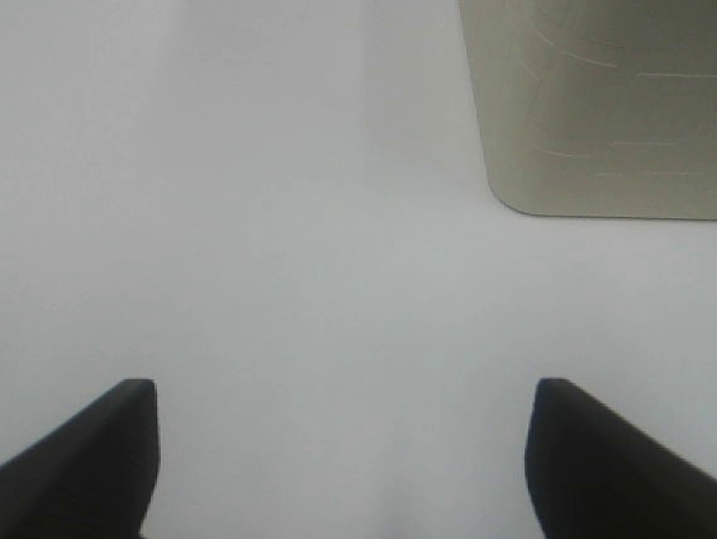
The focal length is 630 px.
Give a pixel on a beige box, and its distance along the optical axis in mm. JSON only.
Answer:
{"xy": [609, 93], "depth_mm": 337}

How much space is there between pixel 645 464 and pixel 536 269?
13.04 inches

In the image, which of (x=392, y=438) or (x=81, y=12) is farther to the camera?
(x=81, y=12)

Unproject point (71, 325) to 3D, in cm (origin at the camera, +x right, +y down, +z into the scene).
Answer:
(-16.8, 3.3, 37.0)

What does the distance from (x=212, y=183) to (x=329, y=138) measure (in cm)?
9.3

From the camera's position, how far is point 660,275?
16.22 inches

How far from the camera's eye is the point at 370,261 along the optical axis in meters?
0.406

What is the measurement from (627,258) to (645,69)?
5.39 inches

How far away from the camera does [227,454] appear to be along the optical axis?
1.098 ft

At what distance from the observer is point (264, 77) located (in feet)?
1.624

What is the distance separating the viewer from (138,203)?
421 millimetres

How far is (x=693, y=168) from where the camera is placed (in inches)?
15.27

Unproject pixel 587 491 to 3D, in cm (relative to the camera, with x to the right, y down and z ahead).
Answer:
(3.5, 3.4, 9.9)

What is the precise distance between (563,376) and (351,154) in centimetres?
20.8

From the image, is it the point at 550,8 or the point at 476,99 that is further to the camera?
the point at 476,99

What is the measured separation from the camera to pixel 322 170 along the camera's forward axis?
44.6cm

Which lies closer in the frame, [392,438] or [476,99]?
[392,438]

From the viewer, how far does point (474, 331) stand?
0.382 metres
